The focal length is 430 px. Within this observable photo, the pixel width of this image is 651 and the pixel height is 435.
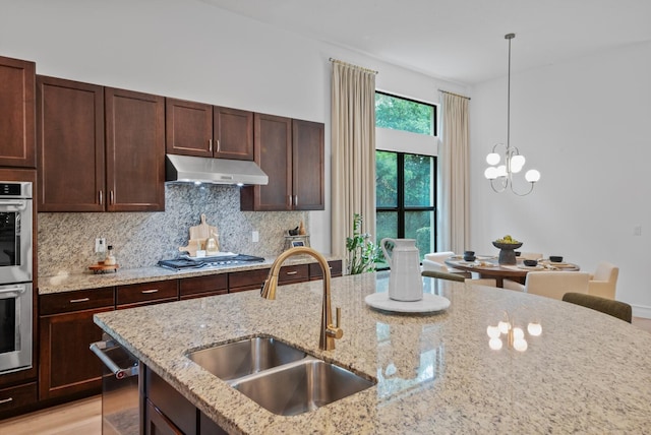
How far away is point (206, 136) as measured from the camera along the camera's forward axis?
3836mm

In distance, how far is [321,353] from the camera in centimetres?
137

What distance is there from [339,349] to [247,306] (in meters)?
0.75

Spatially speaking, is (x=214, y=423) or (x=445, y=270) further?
(x=445, y=270)

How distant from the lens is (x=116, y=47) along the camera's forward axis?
3.68 m

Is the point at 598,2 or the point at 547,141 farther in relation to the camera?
the point at 547,141

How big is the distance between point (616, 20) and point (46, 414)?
6.35m

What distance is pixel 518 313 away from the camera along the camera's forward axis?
1.87 metres

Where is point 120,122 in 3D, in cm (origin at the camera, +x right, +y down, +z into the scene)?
(-161, -75, 336)

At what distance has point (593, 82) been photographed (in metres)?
5.75

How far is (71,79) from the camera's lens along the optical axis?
3.41m

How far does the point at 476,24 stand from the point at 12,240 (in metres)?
4.70

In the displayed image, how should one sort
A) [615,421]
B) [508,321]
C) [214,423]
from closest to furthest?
[615,421] → [214,423] → [508,321]

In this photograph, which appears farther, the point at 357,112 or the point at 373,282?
the point at 357,112

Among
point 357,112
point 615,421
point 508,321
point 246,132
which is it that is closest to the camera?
point 615,421

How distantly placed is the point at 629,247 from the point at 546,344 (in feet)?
16.8

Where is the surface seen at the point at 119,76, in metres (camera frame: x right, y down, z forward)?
(-1.77, -1.21, 3.69)

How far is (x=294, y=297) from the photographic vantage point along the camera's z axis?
2.22m

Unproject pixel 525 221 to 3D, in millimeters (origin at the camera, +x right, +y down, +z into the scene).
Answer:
(3025, 54, 6488)

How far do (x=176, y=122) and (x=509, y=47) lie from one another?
420 centimetres

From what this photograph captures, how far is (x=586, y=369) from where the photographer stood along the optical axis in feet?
4.03

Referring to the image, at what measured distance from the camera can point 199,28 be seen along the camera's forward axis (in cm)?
416

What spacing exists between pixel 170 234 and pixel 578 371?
349 centimetres
